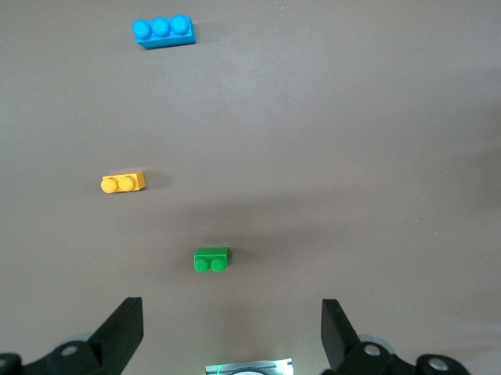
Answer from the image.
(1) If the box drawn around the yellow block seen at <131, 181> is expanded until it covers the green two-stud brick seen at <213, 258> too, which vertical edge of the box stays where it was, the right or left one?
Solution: left
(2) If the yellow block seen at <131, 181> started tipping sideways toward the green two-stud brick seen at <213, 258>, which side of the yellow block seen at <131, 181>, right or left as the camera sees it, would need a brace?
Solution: right
